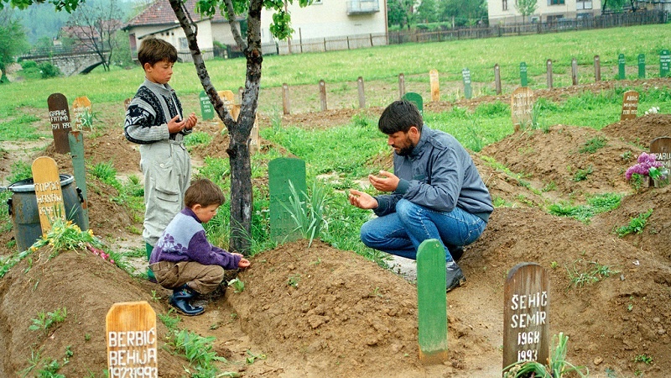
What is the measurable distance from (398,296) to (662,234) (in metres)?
3.11

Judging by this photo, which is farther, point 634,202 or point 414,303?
point 634,202

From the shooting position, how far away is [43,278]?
16.9ft

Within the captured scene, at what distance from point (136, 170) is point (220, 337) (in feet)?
21.8

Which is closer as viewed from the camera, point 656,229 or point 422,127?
point 422,127

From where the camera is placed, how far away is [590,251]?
5.36 metres

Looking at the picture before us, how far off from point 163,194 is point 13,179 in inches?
182

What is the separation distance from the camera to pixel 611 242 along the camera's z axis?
548 centimetres

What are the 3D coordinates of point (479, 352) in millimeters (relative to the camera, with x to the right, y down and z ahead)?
(915, 1038, 4531)

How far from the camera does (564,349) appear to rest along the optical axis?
364cm

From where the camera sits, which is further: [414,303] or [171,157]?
[171,157]

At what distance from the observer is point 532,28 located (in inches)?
2144

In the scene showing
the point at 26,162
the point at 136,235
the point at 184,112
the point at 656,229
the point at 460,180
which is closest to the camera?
the point at 460,180

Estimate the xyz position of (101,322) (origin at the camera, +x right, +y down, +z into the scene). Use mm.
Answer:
(-1415, 802, 4297)

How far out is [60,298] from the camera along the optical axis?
4.73 m

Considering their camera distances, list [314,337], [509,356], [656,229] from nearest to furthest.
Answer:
[509,356] → [314,337] → [656,229]

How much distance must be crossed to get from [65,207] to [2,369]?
2.21 metres

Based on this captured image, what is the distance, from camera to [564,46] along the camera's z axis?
3828cm

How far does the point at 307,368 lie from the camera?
445 cm

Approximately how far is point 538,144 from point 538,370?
26.5ft

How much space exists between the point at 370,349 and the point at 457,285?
5.24ft

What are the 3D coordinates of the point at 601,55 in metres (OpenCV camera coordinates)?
(11.58, -5.82, 30.95)

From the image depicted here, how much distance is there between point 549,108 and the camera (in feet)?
53.0
